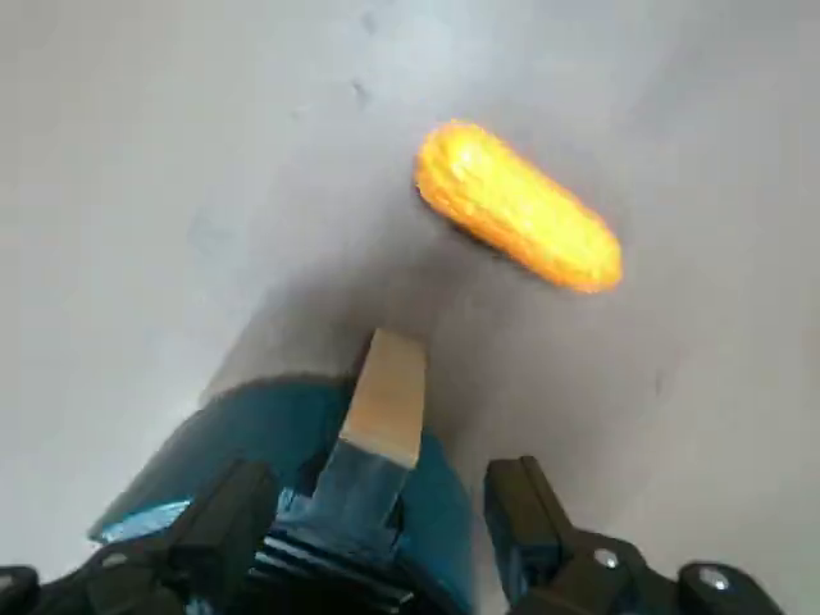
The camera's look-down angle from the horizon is 71 degrees.
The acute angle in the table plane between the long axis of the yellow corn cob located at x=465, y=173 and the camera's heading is 57 degrees.
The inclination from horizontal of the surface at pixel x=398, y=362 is 89 degrees.
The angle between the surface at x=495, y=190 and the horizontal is 12 degrees.
